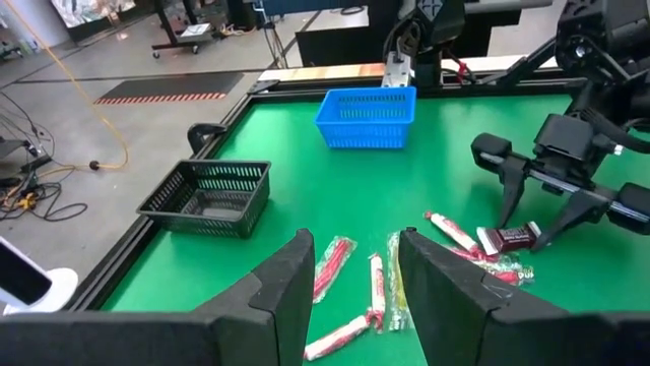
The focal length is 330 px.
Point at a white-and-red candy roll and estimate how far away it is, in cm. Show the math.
Pixel: (378, 298)
Opposite edges: (377, 254), (377, 329)
Apparent span = 329 - 254 = 75 px
Physical span ~ 8.1 cm
Depth = focal length * physical span / apparent span = 330 * 8.1 / 75 = 35.6 cm
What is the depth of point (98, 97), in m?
3.385
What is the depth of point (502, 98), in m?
0.579
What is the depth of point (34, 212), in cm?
204.8
